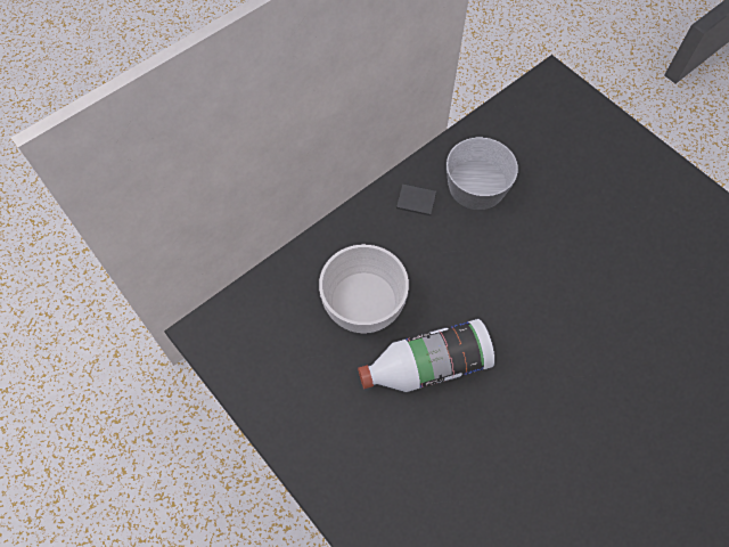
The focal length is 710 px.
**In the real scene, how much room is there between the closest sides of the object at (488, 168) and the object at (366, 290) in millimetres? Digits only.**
161

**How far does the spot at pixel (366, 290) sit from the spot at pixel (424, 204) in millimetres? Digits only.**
178

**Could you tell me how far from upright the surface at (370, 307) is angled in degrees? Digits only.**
90

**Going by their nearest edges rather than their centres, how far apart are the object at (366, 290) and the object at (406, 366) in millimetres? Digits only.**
28

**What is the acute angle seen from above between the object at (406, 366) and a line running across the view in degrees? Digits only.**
17

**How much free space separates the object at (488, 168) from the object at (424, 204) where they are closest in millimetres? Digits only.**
21

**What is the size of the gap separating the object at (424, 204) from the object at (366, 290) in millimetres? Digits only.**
116

